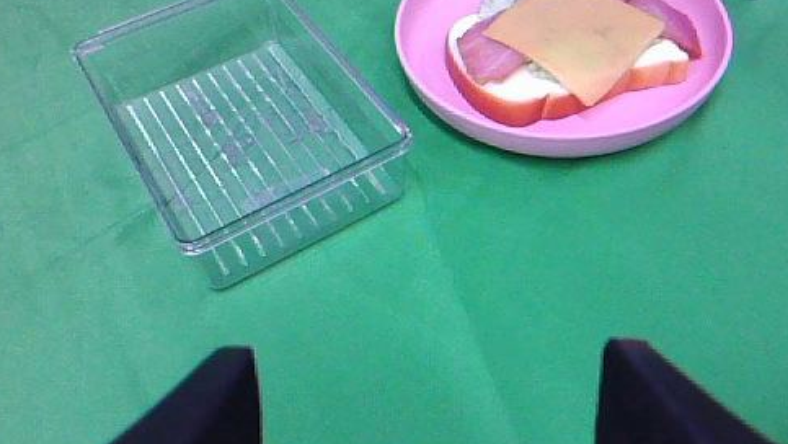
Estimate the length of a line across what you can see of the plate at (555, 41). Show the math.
Real size ≈ 21.0 cm
Edges: (395, 41), (731, 41)
Apparent size = 731 − 395 = 336 px
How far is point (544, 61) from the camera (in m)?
0.494
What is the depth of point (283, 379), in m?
0.395
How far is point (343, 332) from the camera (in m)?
0.411
